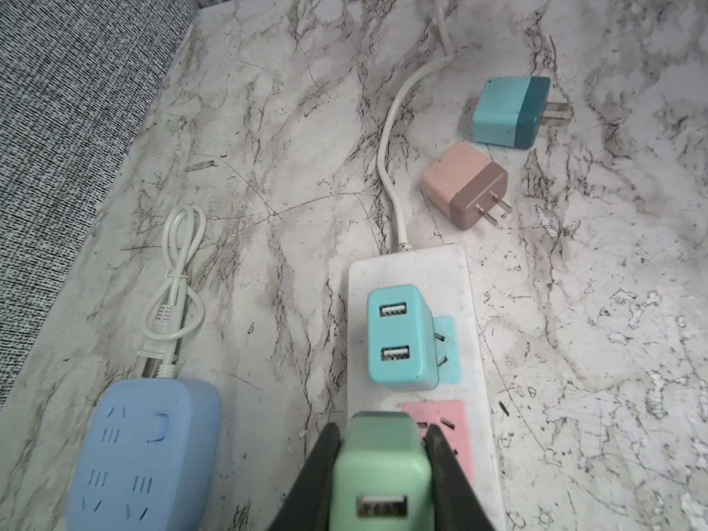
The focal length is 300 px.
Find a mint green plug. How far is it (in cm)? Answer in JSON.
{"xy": [382, 467], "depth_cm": 7.0}
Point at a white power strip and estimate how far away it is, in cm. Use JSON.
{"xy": [433, 268], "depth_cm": 17.6}
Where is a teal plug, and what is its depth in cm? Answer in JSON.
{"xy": [513, 105], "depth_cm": 20.4}
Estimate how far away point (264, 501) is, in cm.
18.7
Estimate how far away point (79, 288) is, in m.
0.304
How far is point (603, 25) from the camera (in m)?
0.236
